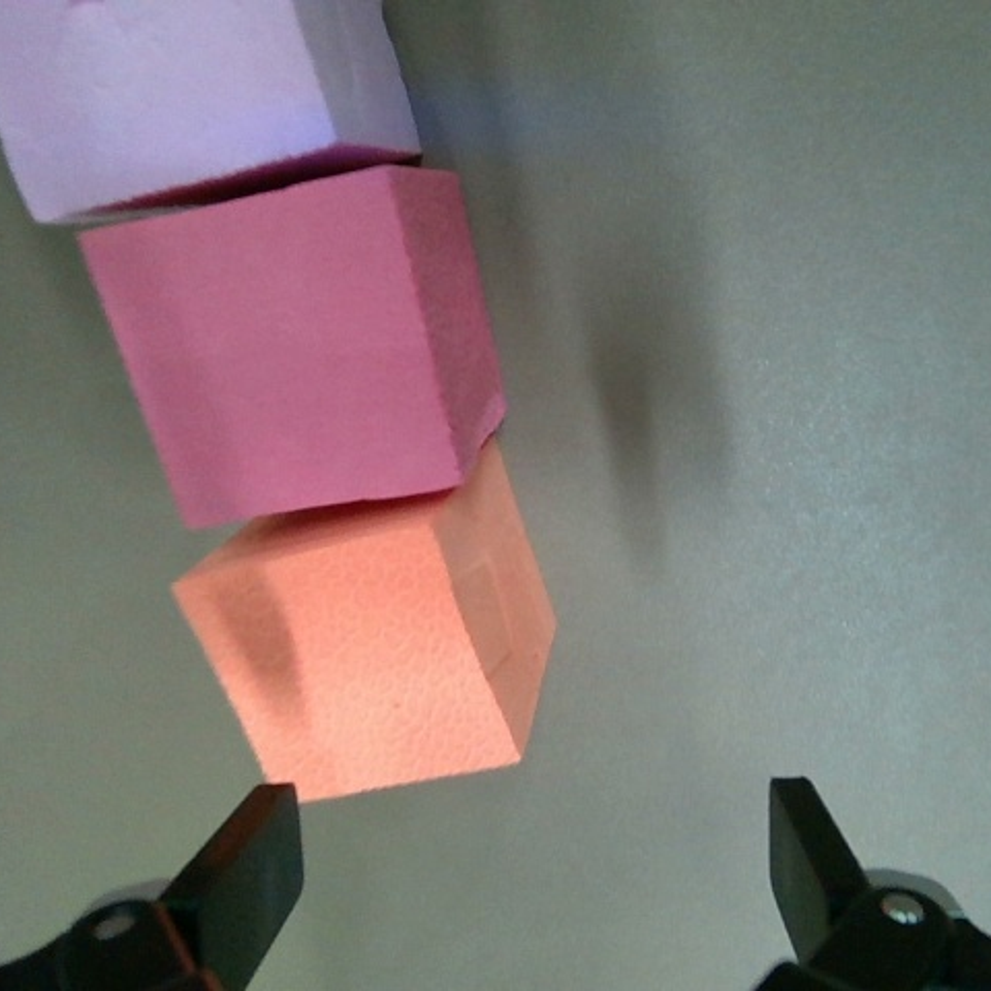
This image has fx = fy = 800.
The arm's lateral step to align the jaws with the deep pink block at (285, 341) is 44 millimetres left.
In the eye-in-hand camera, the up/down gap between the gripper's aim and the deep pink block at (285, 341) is 90 millimetres up.
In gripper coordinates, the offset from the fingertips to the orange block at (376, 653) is 32 millimetres left, 28 millimetres up and 2 millimetres forward.
